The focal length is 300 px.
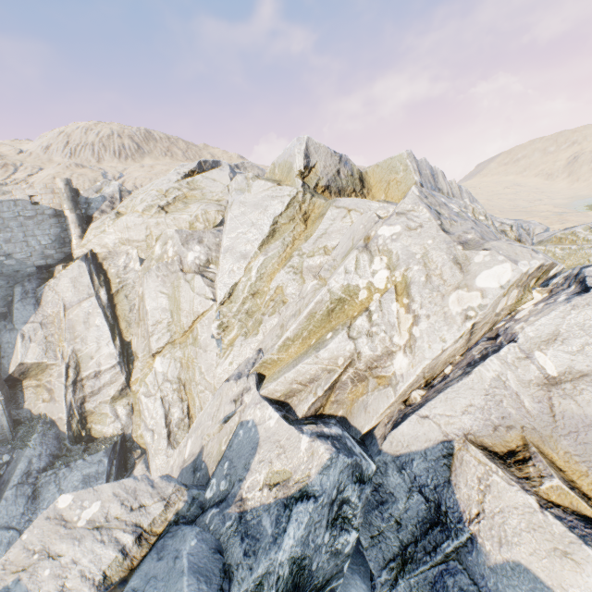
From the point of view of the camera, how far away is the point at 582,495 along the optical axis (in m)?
4.34

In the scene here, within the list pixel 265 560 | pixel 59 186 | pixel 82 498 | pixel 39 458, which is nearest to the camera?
pixel 265 560

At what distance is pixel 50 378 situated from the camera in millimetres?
20281

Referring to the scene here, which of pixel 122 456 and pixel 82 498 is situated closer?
pixel 82 498

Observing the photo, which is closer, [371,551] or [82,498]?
[371,551]

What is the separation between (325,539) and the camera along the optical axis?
521 cm

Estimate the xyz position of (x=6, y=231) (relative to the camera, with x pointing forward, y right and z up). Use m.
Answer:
(21.70, -21.26, 4.71)

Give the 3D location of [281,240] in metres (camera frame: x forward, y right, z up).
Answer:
(15.55, -0.75, 2.89)

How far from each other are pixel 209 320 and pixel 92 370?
10911mm

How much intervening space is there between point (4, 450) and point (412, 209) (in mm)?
27897

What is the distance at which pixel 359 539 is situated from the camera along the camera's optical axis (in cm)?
595

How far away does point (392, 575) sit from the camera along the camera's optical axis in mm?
5395

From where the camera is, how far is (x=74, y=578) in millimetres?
6312

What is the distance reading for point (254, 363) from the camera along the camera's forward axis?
11.3m

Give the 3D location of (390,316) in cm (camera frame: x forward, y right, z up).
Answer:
(738, 236, -52)

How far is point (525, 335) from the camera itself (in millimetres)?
5641

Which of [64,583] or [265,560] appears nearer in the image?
[265,560]

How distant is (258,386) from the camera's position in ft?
31.7

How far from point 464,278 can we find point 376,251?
271cm

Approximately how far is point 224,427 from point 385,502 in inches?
213

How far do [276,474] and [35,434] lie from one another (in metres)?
21.2

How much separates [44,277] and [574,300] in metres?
29.8

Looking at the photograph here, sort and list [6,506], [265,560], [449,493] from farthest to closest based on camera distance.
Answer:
[6,506], [449,493], [265,560]
